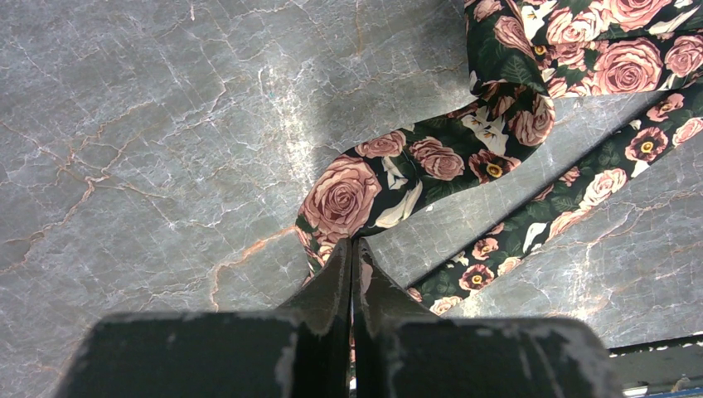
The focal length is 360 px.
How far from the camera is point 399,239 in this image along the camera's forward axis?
24.4cm

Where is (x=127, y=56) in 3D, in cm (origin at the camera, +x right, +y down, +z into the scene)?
(-12.3, -7.7, 19.0)

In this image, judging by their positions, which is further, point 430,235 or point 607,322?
point 607,322

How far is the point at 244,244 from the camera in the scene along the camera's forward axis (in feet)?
0.789

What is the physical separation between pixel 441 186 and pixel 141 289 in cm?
22.5

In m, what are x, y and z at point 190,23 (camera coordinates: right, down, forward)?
(-0.087, -0.092, 0.185)

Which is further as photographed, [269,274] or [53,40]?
[269,274]

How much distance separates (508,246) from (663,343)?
0.186 metres

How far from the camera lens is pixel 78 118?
202 mm

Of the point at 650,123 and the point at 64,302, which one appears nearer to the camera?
the point at 650,123

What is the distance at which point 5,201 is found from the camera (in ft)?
0.722

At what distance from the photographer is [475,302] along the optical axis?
270 mm

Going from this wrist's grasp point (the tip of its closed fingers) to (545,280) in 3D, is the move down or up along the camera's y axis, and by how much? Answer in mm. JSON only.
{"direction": "down", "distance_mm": 41}

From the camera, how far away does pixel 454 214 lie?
238mm

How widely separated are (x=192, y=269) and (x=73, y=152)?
0.100m

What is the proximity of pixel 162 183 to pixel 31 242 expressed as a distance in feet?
0.334

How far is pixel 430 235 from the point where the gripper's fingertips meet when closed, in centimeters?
10.8

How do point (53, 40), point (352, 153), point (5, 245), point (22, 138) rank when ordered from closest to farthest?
point (352, 153)
point (53, 40)
point (22, 138)
point (5, 245)

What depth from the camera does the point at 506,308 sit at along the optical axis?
27.4 centimetres

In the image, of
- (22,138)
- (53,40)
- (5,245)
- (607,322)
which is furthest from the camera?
(607,322)

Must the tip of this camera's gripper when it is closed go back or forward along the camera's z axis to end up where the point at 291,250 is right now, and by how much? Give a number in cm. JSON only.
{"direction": "forward", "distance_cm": 9.5}

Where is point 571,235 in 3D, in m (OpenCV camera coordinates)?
(0.150, 0.025, 0.249)

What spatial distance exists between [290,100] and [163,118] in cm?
7.4

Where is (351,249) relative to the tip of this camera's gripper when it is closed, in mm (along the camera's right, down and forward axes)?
(0, -1, -23)

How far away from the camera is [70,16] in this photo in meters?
0.181

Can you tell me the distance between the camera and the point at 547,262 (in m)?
0.257

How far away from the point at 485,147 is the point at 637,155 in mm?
131
